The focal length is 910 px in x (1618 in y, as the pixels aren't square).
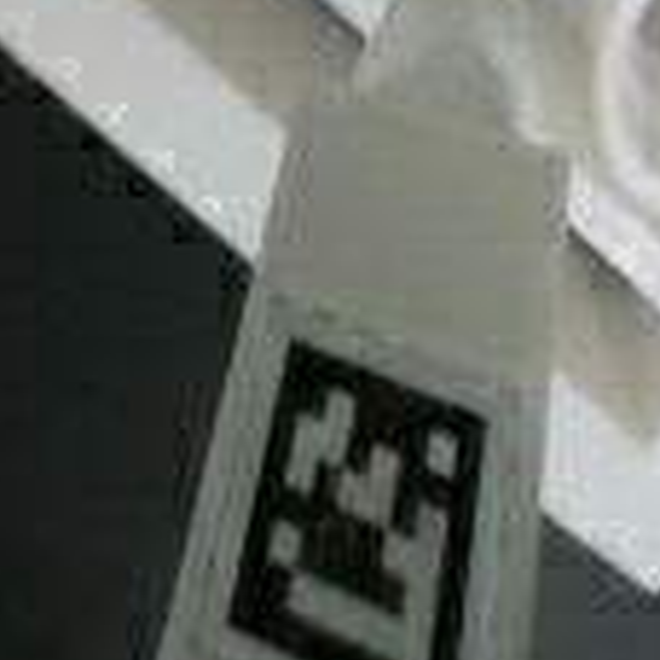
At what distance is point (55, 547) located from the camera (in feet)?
0.934

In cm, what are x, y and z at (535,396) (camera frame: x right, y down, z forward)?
(1.8, 0.3, 8.3)

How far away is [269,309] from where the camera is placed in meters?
0.085

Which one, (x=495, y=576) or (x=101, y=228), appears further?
(x=101, y=228)

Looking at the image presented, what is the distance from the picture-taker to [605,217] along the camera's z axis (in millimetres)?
174

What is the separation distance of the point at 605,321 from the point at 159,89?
9.7 centimetres

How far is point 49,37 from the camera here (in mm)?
172

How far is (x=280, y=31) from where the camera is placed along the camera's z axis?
18.3 cm

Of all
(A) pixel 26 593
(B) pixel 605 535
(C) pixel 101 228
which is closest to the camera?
(B) pixel 605 535

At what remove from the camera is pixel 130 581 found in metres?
0.286

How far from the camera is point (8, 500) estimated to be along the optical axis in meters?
0.279

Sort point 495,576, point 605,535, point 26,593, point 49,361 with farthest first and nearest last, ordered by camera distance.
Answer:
1. point 26,593
2. point 49,361
3. point 605,535
4. point 495,576

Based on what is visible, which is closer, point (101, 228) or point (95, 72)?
point (95, 72)

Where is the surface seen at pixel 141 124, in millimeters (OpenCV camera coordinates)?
(-37, -23, 177)

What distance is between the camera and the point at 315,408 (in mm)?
82

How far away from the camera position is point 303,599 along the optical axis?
0.250 feet

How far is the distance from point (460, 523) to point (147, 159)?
0.378 feet

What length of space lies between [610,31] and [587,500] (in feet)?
0.217

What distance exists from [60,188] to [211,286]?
0.133 feet

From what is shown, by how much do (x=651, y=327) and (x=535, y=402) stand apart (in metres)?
0.126

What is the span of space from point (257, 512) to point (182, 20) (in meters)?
0.105

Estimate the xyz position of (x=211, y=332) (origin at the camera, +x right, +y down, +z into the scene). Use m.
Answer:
(-0.031, 0.000, 0.239)
